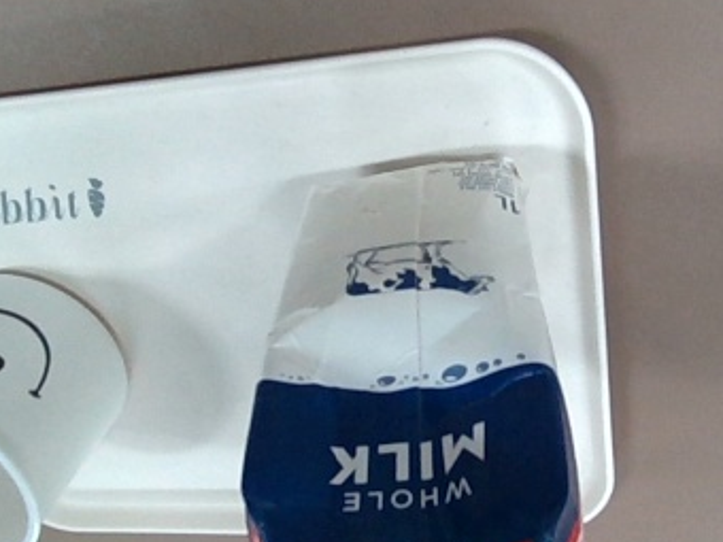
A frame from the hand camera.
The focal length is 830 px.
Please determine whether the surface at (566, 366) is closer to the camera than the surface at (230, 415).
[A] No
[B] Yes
B
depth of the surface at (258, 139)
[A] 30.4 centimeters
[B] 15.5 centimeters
A
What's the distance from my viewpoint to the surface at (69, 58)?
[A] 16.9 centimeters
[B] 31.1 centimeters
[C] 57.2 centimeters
B
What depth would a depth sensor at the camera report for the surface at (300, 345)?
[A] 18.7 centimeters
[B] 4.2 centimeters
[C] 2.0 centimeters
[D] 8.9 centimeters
A
